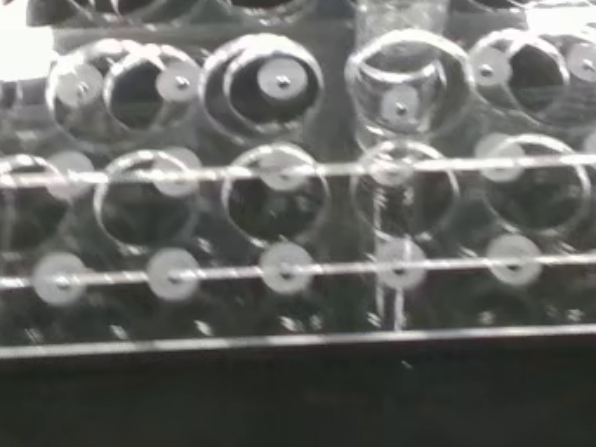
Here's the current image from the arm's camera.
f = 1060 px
> For this image, determine the depth of the surface at (x=112, y=263). Measure in cm. Digits only.
20.4
> Let me check the distance from the surface at (x=513, y=420) to the surface at (x=282, y=253). Measure in cm. Digits only.
5.8
> Compute the depth of the surface at (x=509, y=256) in camera coordinates. Measure in cm. Digits only.
20.2
> Can you tell how far the surface at (x=282, y=253) is from the camera, in cm? Digits only.
19.9
> Quick one: depth of the surface at (x=270, y=367), in cm? Digits only.
22.0
